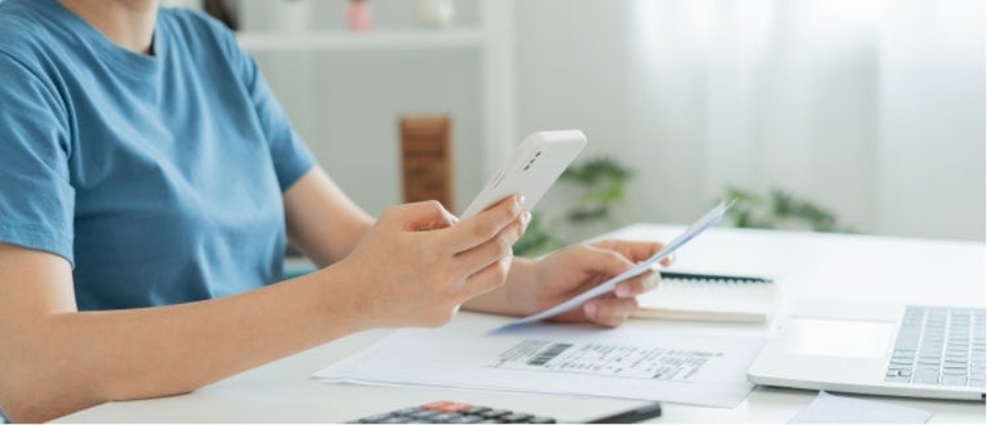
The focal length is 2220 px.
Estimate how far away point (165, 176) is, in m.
1.666
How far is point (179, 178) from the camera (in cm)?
169.0
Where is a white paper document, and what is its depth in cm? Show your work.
Location: (561, 362)
Opposite edges: (316, 374), (746, 366)
Apparent span = √((746 − 316)² + (374 − 366)²) = 430 px
Real span ≈ 29.9 cm
Distance = focal length × real span / apparent span = 2220 × 29.9 / 430 = 154.4 cm
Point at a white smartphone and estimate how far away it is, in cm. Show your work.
Location: (531, 169)
Opposite edges: (461, 219), (582, 132)
Apparent span = √((582 − 461)² + (219 − 132)²) = 149 px
Real span ≈ 9.7 cm
Distance = focal length × real span / apparent span = 2220 × 9.7 / 149 = 144.5 cm
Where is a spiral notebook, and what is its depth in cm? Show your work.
Location: (708, 298)
Opposite edges: (637, 299), (777, 296)
Apparent span = √((777 − 637)² + (299 − 296)²) = 140 px
Real span ≈ 10.9 cm
Distance = focal length × real span / apparent span = 2220 × 10.9 / 140 = 172.8 cm
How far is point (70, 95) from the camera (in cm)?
163.4
